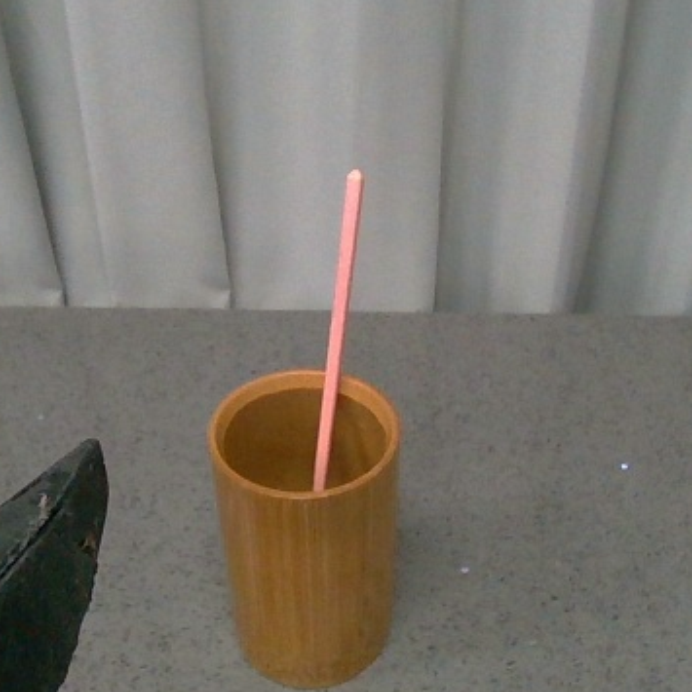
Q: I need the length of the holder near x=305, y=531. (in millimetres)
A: 149
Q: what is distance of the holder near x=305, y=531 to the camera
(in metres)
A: 0.313
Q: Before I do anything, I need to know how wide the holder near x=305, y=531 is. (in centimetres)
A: 7.5
